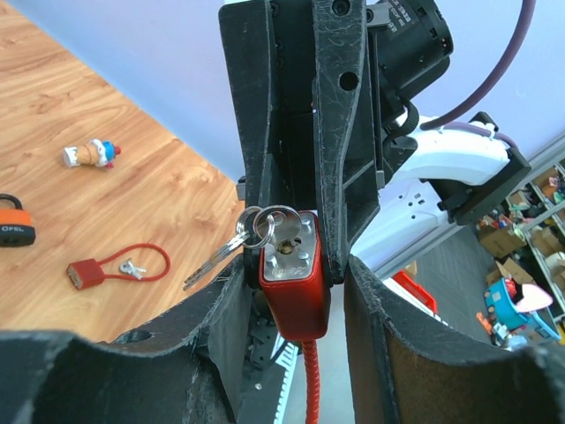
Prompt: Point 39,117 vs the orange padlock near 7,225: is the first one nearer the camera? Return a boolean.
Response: False

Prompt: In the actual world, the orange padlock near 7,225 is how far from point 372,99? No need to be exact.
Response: Just about 0.45 metres.

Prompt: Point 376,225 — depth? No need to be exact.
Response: Close to 0.52 metres.

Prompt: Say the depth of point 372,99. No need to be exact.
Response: It's roughly 0.18 metres from the lens.

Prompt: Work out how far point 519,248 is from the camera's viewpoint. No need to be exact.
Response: 4.39 metres.

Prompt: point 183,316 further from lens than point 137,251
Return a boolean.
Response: False

